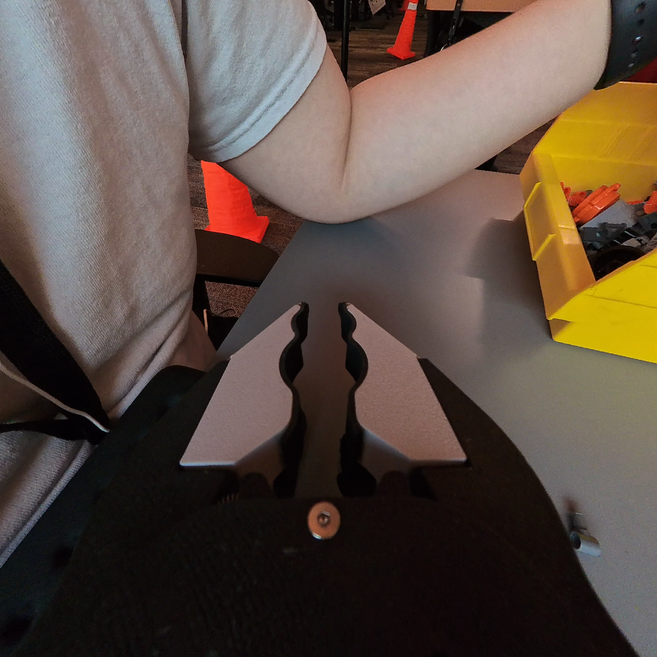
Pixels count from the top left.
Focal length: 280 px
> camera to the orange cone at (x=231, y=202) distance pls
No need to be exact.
The depth is 1214 mm.
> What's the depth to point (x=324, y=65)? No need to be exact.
It's roughly 190 mm from the lens.
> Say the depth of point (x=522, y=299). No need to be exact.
I'd say 222 mm.
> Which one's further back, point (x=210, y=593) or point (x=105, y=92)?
Point (x=105, y=92) is further away.
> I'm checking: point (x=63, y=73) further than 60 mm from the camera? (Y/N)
Y
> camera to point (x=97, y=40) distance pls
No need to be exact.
118 mm.
